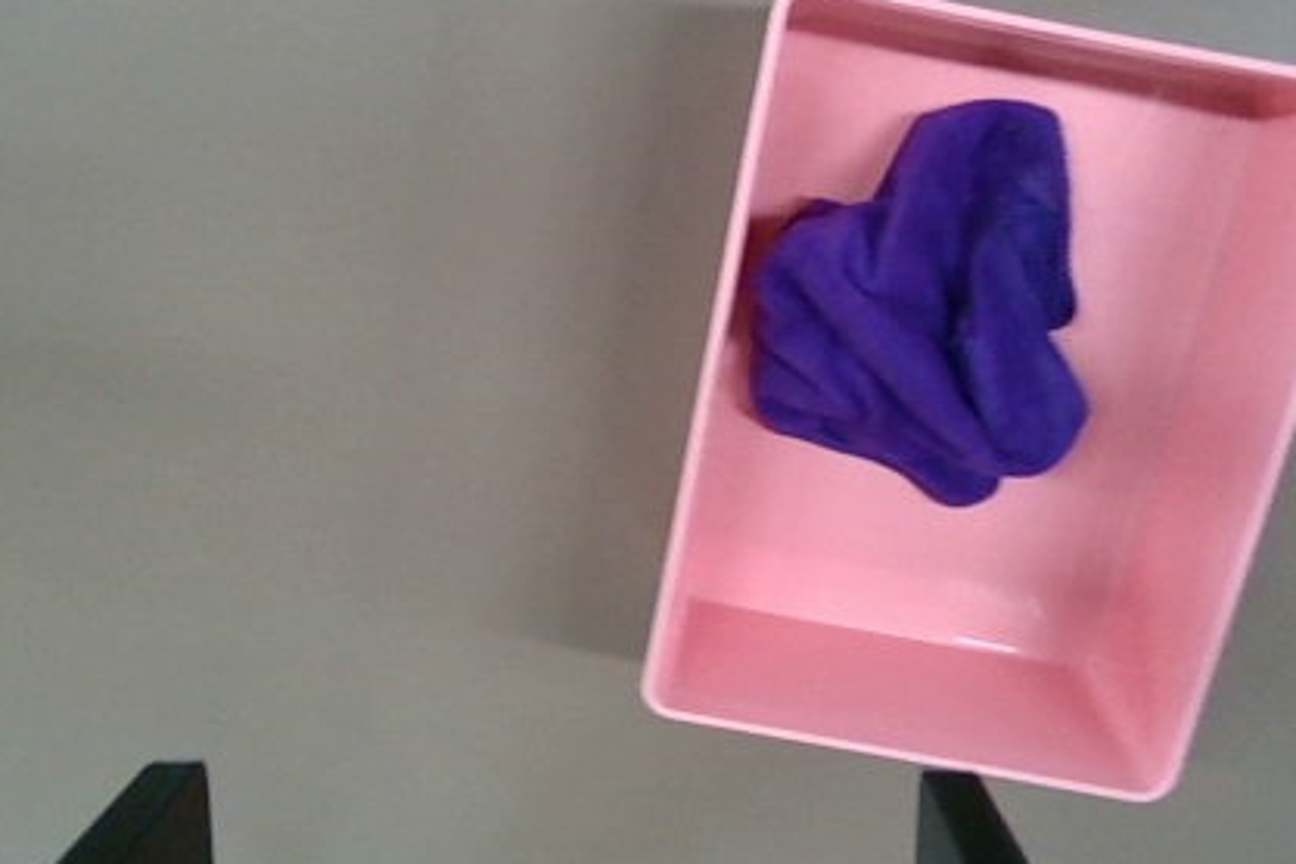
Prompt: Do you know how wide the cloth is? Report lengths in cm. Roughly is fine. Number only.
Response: 15

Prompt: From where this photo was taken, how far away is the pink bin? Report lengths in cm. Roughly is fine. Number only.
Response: 56

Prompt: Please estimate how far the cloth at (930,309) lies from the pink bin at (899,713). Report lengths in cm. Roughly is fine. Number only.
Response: 19

